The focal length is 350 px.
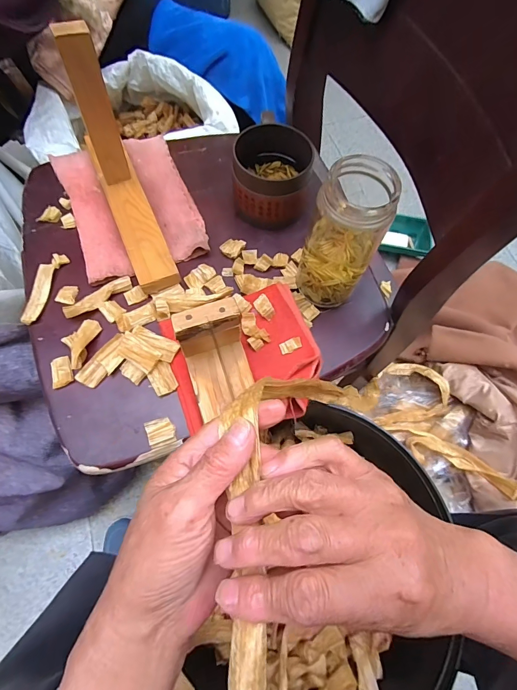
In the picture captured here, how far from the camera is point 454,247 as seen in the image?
0.304 m

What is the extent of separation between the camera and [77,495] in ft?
2.103

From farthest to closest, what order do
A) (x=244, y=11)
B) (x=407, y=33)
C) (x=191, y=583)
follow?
1. (x=244, y=11)
2. (x=407, y=33)
3. (x=191, y=583)

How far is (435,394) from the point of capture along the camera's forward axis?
2.277 feet

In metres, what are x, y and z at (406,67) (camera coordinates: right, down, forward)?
(0.141, -0.264, 0.336)

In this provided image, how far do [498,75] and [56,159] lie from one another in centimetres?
51.4

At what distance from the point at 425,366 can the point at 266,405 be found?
0.578 meters

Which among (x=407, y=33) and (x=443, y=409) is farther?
(x=443, y=409)

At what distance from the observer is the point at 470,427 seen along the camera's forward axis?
0.669 metres

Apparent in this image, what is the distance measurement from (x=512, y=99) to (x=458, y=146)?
2.01 inches

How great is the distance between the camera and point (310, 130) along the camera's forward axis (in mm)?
519

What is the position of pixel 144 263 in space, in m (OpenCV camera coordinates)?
(-0.129, -0.092, 0.401)

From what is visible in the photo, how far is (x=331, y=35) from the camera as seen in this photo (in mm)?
393

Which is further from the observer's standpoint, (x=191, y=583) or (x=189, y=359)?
(x=189, y=359)

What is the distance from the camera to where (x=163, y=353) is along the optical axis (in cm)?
37.2

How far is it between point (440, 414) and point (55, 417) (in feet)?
2.141

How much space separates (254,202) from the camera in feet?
1.375

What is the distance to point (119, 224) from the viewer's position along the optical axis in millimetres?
424

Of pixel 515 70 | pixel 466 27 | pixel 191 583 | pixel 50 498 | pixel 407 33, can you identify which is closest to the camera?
pixel 191 583

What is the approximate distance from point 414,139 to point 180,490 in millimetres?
373

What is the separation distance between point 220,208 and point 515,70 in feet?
1.057

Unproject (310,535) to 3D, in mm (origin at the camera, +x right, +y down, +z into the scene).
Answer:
(24, 88, 164)

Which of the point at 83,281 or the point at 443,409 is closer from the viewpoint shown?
the point at 83,281
